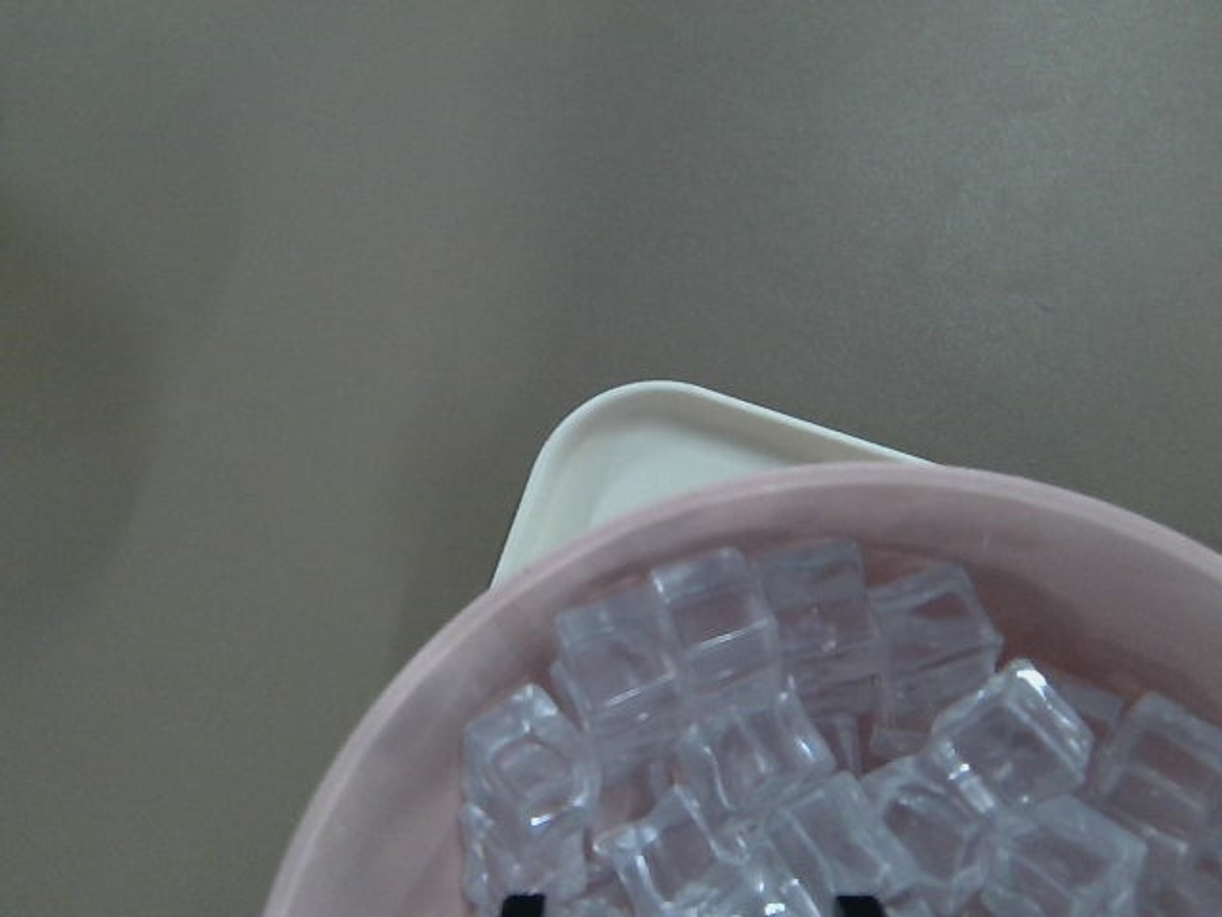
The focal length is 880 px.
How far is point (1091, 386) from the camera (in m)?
0.237
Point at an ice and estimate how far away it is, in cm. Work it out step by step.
Position in the image: (1066, 860)
Opposite edges: (991, 856), (1142, 856)
Apparent size = 1142 − 991 = 151 px
Actual size ≈ 2.7 cm
Distance from the camera = focal length × actual size ÷ apparent size = 880 × 2.7 ÷ 151 = 15.7 cm
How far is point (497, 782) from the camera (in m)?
0.178
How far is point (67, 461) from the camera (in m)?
0.261
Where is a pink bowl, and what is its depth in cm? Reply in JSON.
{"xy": [1093, 591], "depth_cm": 16.1}
